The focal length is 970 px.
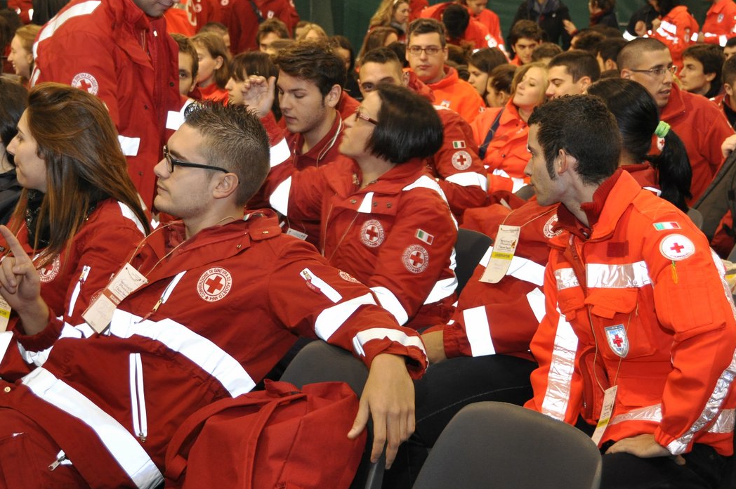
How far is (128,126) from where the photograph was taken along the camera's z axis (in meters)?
3.79

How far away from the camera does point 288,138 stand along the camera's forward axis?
4290 mm

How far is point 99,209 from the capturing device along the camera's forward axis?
2814 millimetres

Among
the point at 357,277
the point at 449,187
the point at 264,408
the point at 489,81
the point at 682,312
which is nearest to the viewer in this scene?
the point at 264,408

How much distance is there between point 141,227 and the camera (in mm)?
2798

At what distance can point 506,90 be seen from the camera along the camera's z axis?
21.0 ft

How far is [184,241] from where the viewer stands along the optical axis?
262 centimetres

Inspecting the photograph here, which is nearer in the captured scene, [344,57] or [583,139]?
[583,139]

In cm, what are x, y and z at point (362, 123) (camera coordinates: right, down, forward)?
(-2, -44, 348)

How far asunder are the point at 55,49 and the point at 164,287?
1.58 metres

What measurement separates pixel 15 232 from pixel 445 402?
1467 millimetres

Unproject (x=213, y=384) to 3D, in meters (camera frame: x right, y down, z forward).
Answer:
(-0.38, 0.34, 2.38)

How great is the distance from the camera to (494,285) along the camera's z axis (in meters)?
3.17

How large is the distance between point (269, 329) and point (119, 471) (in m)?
0.50

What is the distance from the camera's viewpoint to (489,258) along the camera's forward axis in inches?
125

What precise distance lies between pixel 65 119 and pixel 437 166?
79.7 inches

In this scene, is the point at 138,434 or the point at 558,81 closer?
the point at 138,434

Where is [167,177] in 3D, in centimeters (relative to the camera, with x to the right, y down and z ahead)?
(-54, -18, 258)

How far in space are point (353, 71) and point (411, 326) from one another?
14.4 feet

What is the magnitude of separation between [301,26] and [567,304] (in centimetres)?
627

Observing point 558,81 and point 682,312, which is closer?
point 682,312

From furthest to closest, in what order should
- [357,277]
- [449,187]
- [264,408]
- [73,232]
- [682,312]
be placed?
1. [449,187]
2. [357,277]
3. [73,232]
4. [682,312]
5. [264,408]

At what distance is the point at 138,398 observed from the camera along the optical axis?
2364mm
